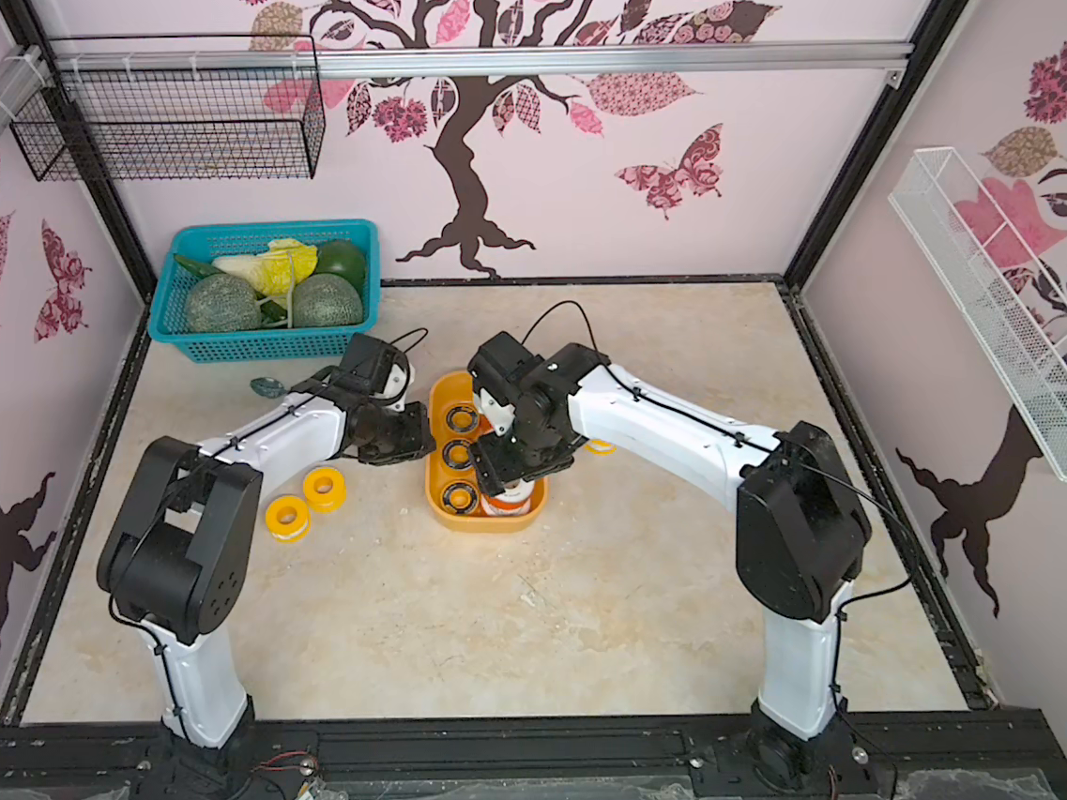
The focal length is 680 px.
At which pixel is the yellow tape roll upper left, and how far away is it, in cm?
(326, 490), 96.2 cm
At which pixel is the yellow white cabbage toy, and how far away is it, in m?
(273, 273), 1.131 m
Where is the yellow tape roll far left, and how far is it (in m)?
(287, 520), 0.932 m
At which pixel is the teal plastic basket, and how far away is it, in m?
(174, 333), 1.087 m
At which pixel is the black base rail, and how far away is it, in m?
(114, 792), 0.734 m
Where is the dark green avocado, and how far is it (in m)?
(343, 257), 1.158 m
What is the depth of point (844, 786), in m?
0.724
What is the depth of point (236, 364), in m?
1.103
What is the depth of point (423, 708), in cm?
80.0
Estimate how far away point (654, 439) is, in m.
0.578
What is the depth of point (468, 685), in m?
0.812
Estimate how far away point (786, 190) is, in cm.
114.9
